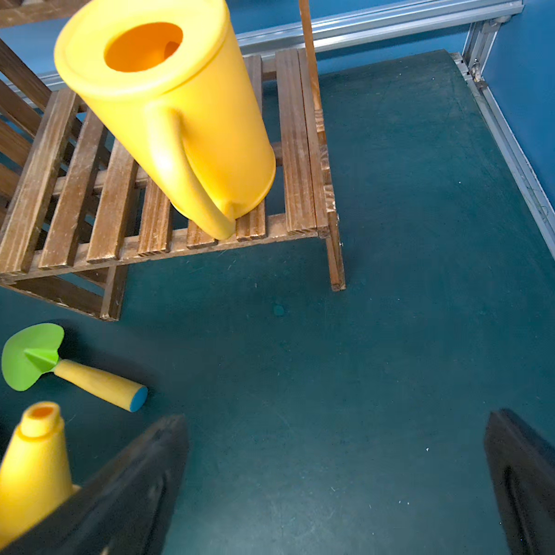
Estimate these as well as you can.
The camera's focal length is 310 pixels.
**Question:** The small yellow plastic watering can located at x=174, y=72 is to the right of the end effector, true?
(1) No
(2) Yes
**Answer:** (1)

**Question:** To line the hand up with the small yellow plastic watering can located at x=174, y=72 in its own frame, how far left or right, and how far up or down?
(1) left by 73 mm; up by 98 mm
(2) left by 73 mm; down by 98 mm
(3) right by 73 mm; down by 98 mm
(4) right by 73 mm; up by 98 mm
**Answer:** (1)

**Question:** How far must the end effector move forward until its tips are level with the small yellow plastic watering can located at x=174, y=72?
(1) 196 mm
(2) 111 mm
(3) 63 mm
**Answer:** (2)

